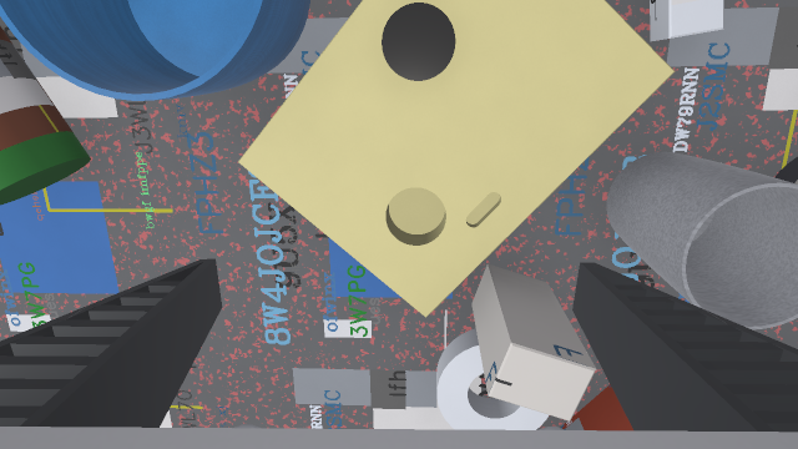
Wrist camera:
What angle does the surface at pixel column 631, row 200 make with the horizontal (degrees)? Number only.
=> 88
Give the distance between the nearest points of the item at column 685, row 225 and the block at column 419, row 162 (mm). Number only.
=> 25
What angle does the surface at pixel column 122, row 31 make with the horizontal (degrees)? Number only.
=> 84
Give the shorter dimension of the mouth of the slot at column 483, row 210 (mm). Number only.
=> 8
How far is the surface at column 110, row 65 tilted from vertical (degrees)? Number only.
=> 2
